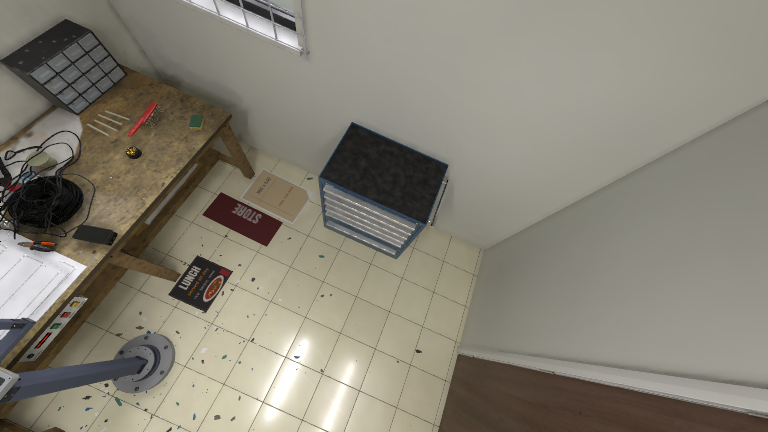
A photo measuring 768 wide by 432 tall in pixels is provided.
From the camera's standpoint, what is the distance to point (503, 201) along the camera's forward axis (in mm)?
1891

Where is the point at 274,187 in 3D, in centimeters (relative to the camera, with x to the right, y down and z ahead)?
(-101.2, -26.3, 253.7)

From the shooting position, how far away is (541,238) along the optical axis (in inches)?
71.09

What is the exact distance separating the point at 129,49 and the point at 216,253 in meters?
1.557

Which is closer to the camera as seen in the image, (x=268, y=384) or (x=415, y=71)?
(x=415, y=71)

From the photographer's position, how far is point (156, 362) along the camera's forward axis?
1852 millimetres

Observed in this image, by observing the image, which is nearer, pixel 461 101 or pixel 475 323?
pixel 461 101

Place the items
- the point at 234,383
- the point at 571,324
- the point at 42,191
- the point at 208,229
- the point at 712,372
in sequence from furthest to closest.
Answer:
the point at 208,229 → the point at 234,383 → the point at 42,191 → the point at 571,324 → the point at 712,372

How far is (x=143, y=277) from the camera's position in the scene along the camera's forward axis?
2.097 metres

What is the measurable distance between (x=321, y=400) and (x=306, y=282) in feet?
2.807

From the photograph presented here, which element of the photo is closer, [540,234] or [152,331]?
[540,234]

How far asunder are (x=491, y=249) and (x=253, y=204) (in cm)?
217.3

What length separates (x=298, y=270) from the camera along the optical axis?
2.300 m

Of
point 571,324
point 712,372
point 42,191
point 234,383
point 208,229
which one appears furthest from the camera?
point 208,229

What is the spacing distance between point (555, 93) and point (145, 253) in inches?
114.15

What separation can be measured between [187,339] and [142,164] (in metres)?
1.258

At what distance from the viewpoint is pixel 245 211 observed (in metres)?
2.410

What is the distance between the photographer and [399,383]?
210.4 cm

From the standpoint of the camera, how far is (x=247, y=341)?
204.8cm

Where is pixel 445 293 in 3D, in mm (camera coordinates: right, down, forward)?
(543, 684, 2424)

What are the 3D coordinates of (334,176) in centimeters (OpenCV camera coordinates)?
(-28.9, -23.1, 160.3)

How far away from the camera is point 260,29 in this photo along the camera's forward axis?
1.443 metres

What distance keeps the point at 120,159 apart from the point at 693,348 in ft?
8.779
